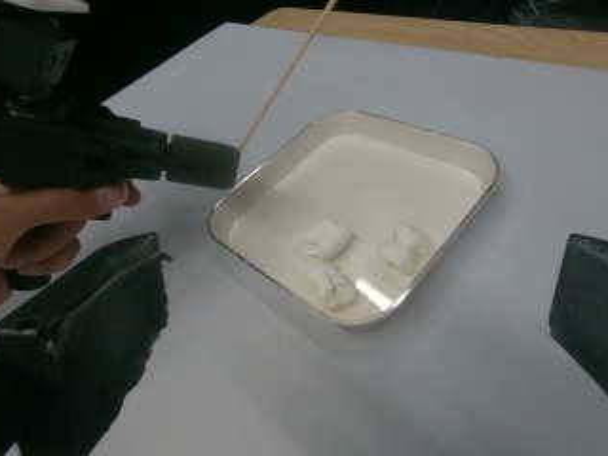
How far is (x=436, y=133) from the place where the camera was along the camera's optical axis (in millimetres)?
277

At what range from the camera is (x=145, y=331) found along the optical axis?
0.261ft

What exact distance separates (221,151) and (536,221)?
18.3cm

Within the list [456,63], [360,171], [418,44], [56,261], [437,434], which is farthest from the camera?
[418,44]

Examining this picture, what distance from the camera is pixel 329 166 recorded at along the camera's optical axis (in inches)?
12.31

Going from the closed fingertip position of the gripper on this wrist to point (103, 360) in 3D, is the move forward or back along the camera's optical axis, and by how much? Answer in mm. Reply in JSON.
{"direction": "back", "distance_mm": 44}

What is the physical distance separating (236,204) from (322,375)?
5.55 inches

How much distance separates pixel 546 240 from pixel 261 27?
0.47 m

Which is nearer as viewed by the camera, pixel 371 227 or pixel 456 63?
pixel 371 227

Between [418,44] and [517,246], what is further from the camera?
[418,44]

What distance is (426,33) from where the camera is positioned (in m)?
0.46

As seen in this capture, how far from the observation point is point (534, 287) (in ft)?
0.68

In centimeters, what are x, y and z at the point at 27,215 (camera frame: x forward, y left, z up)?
(21.6, 14.3, 0.6)

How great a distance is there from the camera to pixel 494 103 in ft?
1.02

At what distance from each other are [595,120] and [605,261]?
0.840 ft

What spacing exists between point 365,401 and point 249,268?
11.2 centimetres

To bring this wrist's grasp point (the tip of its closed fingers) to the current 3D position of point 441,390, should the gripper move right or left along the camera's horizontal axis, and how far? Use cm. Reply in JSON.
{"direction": "right", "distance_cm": 5.1}

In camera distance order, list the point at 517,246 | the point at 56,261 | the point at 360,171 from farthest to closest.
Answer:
the point at 360,171
the point at 56,261
the point at 517,246

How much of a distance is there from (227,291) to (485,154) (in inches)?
7.16

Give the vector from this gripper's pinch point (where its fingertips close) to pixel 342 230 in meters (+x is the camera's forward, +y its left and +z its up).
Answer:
(0.141, -0.012, 0.005)

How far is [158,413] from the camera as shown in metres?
0.22

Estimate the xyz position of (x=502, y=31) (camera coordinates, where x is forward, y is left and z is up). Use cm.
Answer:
(41.9, -20.6, 20.3)

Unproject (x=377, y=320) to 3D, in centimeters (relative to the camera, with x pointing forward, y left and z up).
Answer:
(20.2, -3.6, -4.5)

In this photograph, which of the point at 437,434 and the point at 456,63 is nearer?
the point at 437,434

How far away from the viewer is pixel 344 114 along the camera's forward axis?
0.33 metres

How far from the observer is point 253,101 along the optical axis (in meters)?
0.42

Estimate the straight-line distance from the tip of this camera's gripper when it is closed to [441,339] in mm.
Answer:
116
